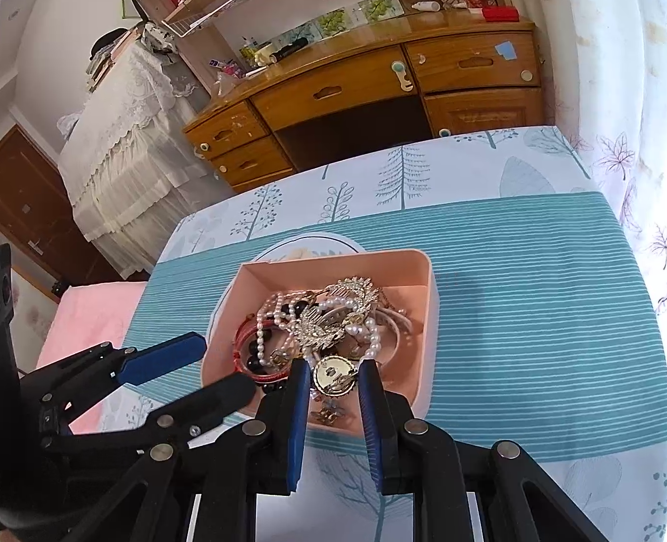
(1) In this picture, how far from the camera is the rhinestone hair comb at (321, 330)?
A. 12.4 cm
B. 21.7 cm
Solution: B
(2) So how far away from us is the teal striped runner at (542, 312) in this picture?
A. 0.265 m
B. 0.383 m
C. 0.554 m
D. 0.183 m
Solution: D
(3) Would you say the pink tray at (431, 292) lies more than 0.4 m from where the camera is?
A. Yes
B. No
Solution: B
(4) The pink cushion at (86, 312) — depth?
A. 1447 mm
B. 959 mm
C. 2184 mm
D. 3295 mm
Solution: B
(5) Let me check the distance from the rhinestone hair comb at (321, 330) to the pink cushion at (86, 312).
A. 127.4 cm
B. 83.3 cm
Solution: A
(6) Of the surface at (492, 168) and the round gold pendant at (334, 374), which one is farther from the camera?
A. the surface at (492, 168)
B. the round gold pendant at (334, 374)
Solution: A
